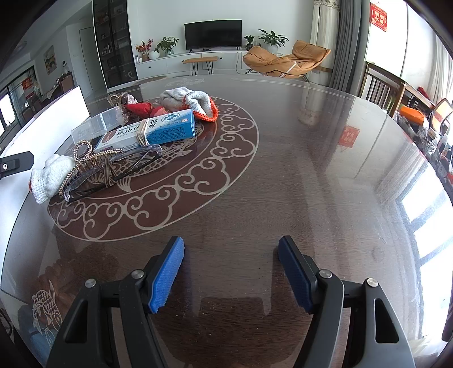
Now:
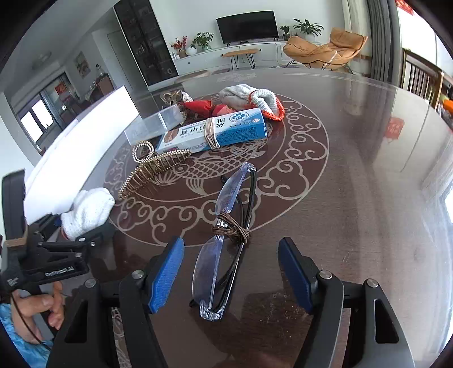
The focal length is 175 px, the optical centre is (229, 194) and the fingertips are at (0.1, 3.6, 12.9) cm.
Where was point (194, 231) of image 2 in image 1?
[118, 226]
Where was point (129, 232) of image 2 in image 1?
[65, 229]
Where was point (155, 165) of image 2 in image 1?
[92, 164]
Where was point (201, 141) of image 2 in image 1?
[133, 140]
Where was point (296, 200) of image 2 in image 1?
[214, 195]
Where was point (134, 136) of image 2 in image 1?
[80, 137]
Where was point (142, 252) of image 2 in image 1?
[76, 247]
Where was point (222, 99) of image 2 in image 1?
[161, 102]
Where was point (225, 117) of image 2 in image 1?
[158, 118]
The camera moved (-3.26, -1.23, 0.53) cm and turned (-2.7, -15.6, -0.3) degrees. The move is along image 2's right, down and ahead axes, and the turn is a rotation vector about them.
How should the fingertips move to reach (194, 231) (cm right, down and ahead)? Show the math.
Match in image 1: (118, 226)
Lens distortion: too large to triangulate
Estimated depth: about 16.1 cm
Right of the camera: about -3.3 cm
Down from the camera: about 3.6 cm
Offset = (right, down, depth) - fingertips = (-3.3, 3.6, 16.1) - (0.1, 3.6, 12.9) = (-3.4, 0.0, 3.2) cm
Between the fingers? no
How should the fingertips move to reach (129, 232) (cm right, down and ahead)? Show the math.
Match in image 1: (65, 229)
Lens distortion: too large to triangulate
Estimated depth: about 17.7 cm
Right of the camera: about -11.7 cm
Down from the camera: about 4.5 cm
Offset = (right, down, depth) - fingertips = (-11.7, 4.5, 17.7) - (0.1, 3.6, 12.9) = (-11.8, 0.9, 4.8) cm
Between the fingers? no
